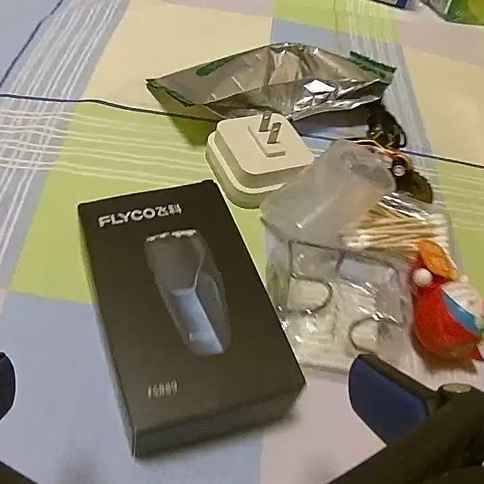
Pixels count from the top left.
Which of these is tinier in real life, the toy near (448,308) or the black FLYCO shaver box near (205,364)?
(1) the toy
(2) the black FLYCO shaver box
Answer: (1)
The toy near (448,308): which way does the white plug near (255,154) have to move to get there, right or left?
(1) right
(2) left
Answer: (1)
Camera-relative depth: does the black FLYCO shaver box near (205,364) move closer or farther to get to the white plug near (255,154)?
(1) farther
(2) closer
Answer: (1)
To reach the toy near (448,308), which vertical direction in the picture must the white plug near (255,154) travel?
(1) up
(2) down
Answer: (2)
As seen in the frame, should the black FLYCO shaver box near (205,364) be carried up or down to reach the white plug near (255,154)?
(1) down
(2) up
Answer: (2)
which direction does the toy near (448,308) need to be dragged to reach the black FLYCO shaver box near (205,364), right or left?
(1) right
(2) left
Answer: (2)
